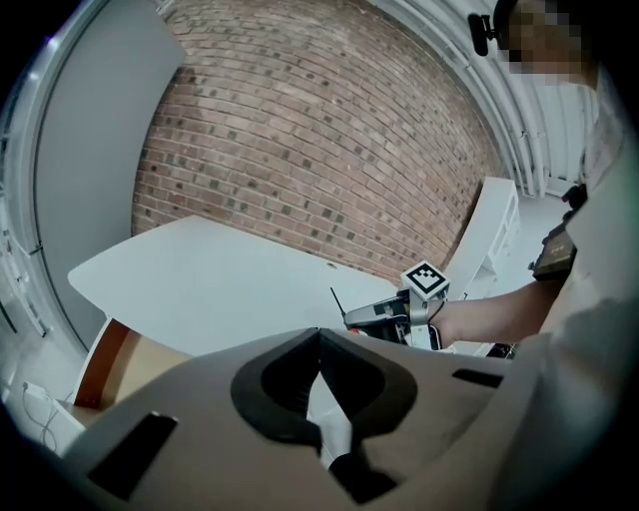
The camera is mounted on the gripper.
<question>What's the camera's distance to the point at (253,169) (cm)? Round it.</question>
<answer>Around 59 centimetres</answer>
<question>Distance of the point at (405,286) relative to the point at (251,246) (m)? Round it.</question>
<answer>Around 0.57 metres</answer>
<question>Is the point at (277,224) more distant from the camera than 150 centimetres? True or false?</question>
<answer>False</answer>
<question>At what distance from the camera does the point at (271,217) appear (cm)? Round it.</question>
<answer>Around 70 centimetres</answer>
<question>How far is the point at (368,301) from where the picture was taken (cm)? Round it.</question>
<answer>Around 58 centimetres</answer>
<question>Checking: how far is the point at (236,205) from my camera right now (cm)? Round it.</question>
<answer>Around 64 centimetres</answer>
